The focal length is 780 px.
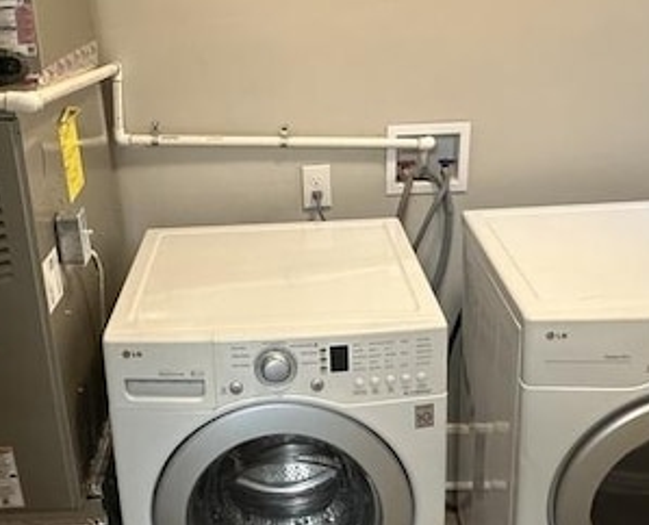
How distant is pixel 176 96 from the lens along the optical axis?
6.16 ft

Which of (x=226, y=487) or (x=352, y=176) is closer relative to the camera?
(x=226, y=487)

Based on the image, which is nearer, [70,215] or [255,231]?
[70,215]

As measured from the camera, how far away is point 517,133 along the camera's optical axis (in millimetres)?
1942

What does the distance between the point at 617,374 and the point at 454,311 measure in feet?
2.51

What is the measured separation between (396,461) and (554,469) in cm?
29

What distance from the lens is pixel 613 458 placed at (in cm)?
140

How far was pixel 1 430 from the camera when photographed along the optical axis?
4.81 feet

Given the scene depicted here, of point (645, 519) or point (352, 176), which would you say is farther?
point (352, 176)

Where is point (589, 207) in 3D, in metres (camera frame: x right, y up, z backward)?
(0.63, 0.13, -1.82)

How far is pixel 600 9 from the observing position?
183 cm

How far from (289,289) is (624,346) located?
2.02 ft

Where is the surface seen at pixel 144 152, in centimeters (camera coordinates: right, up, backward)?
(-44, 27, -193)

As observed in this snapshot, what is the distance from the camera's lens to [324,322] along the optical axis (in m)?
1.38

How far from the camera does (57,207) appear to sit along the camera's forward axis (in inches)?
56.1

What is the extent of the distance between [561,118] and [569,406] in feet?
2.76

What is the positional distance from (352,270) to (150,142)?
62cm

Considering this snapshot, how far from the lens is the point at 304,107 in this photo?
1.90 m

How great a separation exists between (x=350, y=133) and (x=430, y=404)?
790 mm

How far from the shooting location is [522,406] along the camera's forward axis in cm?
141

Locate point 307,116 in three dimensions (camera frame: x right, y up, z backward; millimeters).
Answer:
(-41, 362, -1908)
